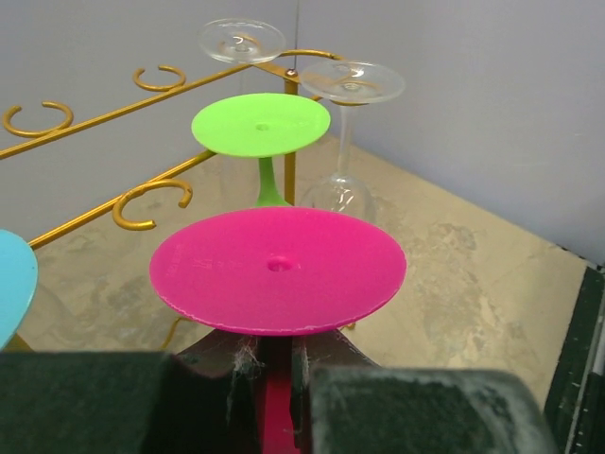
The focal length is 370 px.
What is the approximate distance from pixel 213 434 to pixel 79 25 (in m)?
0.60

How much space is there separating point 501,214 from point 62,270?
768 millimetres

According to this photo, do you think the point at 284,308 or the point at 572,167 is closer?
the point at 284,308

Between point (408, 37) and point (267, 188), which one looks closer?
point (267, 188)

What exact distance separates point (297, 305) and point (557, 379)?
533mm

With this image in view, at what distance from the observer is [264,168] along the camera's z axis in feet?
0.72

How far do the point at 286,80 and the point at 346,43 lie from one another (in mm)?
550

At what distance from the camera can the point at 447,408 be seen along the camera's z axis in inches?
1.22

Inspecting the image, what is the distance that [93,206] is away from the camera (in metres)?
0.62

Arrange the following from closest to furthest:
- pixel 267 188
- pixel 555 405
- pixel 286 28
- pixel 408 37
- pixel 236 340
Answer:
pixel 236 340
pixel 267 188
pixel 555 405
pixel 408 37
pixel 286 28

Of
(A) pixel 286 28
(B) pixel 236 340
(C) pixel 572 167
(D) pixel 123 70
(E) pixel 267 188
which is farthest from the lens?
(A) pixel 286 28

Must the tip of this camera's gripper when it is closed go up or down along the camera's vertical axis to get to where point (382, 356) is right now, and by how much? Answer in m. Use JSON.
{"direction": "down", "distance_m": 0.139}

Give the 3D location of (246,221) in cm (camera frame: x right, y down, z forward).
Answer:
(-2.2, -0.3, 13.1)

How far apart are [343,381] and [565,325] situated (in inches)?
25.04

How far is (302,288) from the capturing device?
99 mm

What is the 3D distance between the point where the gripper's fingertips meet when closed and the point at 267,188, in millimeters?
97

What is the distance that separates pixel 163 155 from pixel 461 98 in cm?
55.7

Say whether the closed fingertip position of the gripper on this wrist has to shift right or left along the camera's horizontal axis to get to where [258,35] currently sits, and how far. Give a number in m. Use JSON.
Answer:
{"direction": "left", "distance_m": 0.032}

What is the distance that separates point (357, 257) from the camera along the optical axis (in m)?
0.11

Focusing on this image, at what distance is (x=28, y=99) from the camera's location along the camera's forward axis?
1.563 ft

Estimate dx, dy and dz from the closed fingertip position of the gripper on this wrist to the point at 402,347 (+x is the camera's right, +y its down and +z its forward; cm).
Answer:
(13.5, 13.1, 34.1)

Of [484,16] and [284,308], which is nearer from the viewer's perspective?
[284,308]

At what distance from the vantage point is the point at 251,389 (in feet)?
0.20

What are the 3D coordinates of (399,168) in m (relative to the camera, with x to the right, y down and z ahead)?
(0.192, -0.128, 0.766)

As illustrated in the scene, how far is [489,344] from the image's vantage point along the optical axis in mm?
501

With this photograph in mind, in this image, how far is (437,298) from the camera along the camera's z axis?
547mm

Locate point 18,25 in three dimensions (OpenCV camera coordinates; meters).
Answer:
(-0.343, -0.243, 0.433)
